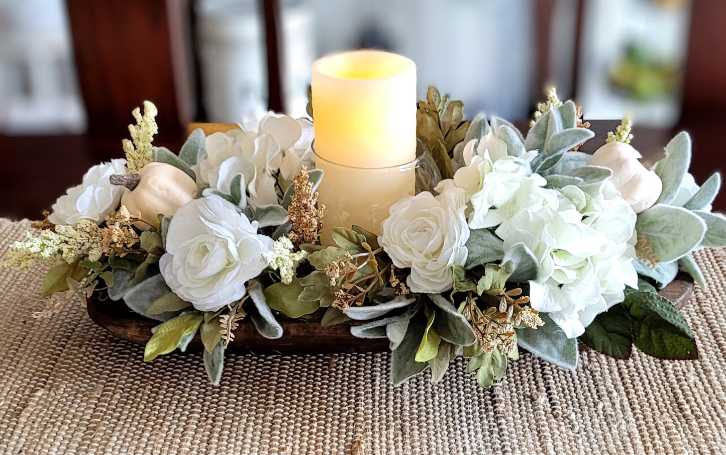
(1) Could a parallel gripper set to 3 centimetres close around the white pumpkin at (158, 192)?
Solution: nope
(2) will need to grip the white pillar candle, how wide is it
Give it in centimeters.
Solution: 7.8 centimetres
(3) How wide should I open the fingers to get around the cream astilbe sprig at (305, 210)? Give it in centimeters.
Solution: 2.7 centimetres
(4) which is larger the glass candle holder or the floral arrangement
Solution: the floral arrangement
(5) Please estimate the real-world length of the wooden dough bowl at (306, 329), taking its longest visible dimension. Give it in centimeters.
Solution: 45.3 centimetres
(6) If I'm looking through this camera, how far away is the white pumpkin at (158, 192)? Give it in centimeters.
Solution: 81.4 centimetres
